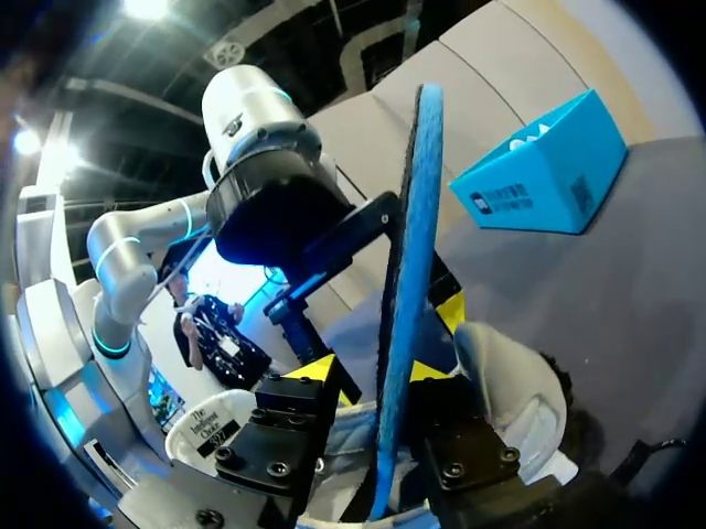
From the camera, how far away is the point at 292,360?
200.7 centimetres

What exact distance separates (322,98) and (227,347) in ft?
16.944

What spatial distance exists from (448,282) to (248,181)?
0.119 metres

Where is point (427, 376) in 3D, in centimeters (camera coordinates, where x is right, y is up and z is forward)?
(2.6, -4.6, 9.3)

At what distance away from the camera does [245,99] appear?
14.6 cm

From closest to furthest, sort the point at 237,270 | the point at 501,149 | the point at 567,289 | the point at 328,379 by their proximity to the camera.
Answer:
the point at 328,379 → the point at 567,289 → the point at 501,149 → the point at 237,270

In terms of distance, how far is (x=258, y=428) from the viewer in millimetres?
59

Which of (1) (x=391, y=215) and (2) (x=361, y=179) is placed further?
(2) (x=361, y=179)

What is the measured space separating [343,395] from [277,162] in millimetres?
156

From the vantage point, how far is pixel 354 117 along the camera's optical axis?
4.909ft

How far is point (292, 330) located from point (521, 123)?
2.080 meters

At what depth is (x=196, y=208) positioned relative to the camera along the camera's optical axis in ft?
1.387

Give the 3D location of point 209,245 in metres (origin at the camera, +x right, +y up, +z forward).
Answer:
(-1.466, 0.241, 1.772)

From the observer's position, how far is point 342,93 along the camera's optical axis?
13.302ft

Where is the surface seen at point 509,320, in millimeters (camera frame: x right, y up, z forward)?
(165, -57, 232)

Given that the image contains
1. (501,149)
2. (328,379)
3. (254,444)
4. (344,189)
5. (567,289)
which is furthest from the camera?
(344,189)

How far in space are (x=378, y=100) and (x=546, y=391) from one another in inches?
82.59

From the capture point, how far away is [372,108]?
60.60 inches

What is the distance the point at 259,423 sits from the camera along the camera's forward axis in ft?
0.204

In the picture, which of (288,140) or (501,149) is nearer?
(288,140)

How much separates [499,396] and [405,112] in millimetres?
2006

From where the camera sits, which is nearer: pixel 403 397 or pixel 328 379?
pixel 403 397

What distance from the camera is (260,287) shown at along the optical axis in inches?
73.56
